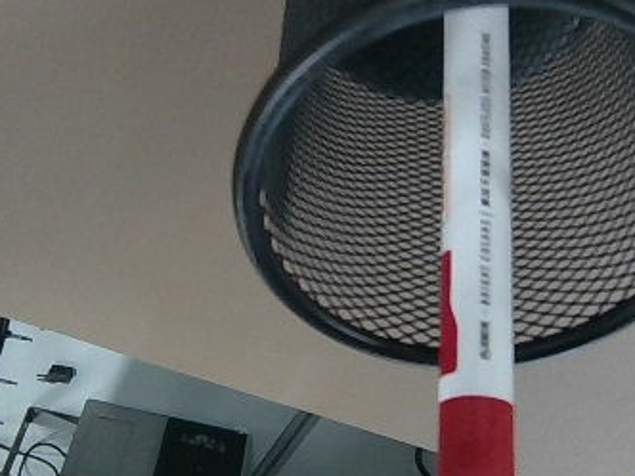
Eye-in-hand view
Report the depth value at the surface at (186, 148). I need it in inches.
Around 11in
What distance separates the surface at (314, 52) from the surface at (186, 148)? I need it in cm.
Around 14cm
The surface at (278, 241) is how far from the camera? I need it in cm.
Around 18cm
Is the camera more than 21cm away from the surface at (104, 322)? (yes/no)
Yes
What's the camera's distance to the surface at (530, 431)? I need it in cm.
Around 37cm
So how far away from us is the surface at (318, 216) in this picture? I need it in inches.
Around 8in
